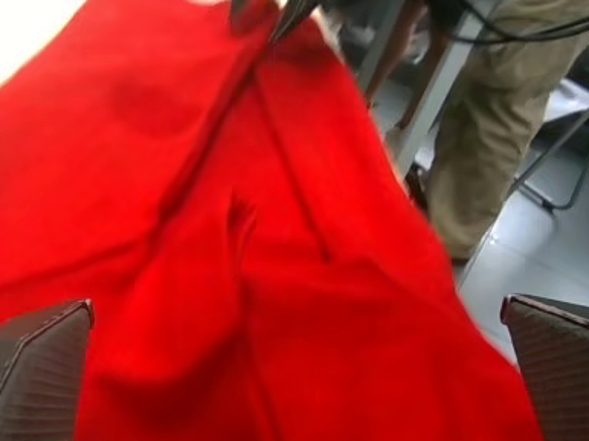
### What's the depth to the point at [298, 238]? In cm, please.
21.5

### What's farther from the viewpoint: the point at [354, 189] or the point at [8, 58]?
point at [8, 58]

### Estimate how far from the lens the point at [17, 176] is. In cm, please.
19.8

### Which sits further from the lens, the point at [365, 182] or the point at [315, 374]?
point at [365, 182]

